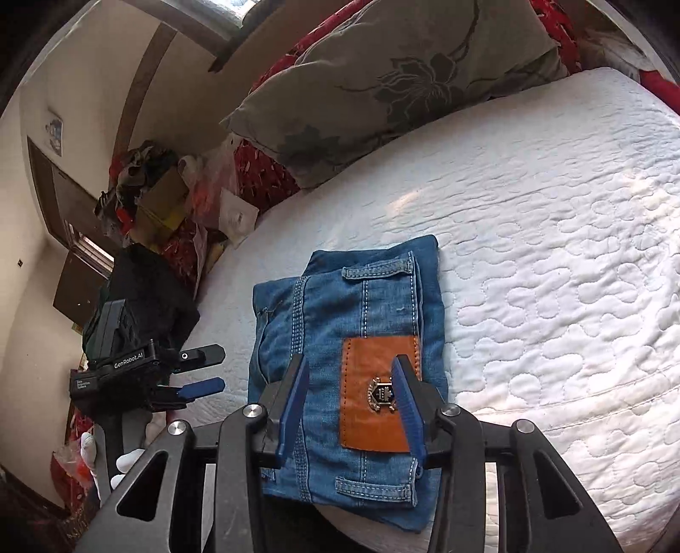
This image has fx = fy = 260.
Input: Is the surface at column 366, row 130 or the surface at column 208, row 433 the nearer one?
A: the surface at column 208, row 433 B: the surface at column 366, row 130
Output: A
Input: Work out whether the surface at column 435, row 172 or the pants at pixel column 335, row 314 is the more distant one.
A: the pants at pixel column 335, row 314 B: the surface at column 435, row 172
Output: B
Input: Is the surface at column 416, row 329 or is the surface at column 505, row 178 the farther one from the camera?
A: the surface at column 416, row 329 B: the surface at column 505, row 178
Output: B
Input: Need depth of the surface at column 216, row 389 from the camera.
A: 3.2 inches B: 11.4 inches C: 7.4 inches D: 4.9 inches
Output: B
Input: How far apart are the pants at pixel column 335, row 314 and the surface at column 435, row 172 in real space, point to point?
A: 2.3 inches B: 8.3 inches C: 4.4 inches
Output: B
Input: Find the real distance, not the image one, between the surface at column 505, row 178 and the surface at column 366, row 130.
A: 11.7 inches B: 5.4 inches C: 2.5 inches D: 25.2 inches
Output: A
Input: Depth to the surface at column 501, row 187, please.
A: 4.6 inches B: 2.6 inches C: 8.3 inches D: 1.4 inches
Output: C
